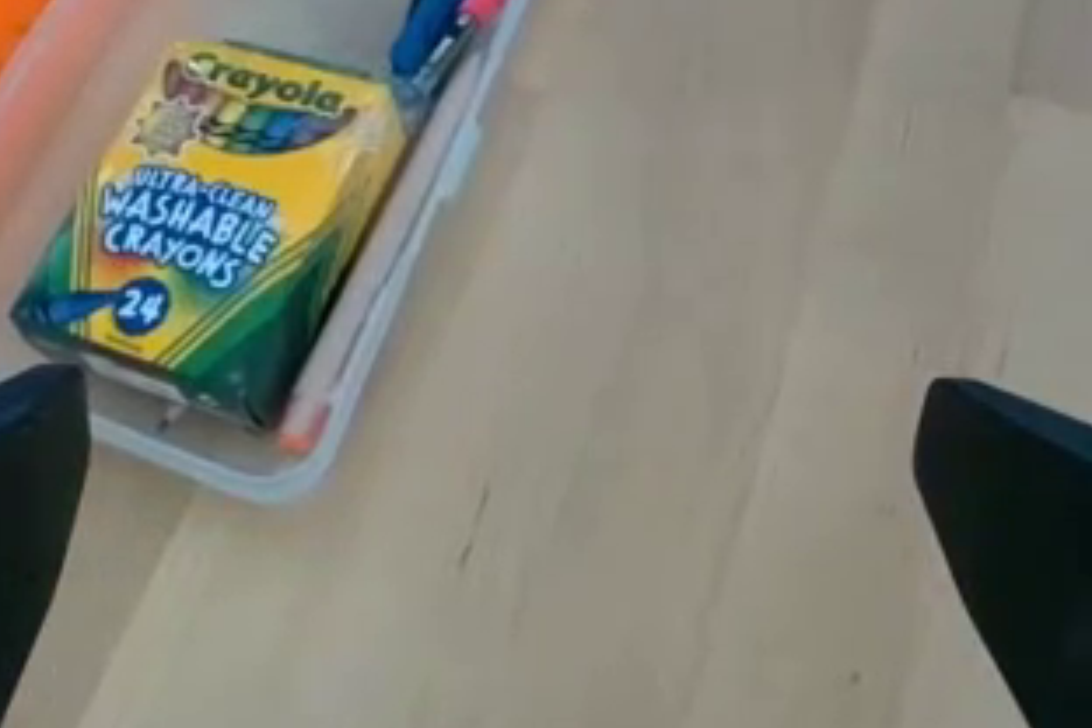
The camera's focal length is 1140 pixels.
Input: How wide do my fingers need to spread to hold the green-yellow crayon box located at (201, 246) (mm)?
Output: Roughly 76 mm
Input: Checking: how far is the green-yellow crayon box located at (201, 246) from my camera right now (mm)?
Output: Roughly 302 mm
